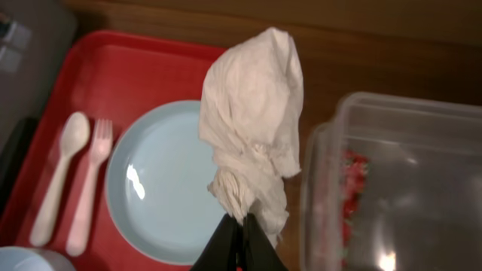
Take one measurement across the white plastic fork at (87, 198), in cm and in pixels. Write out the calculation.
True size: about 15.9 cm
Edges: (74, 256), (107, 119)
Apparent size = sqrt((107 - 74)^2 + (256 - 119)^2) = 141 px
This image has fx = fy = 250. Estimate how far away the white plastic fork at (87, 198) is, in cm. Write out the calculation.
Distance = focal length * true size / apparent size = 250 * 15.9 / 141 = 28.2 cm
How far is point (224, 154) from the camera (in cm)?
10.0
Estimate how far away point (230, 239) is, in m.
0.070
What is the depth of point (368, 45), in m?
0.344
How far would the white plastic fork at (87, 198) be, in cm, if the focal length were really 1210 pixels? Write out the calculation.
Distance = focal length * true size / apparent size = 1210 * 15.9 / 141 = 136.4 cm
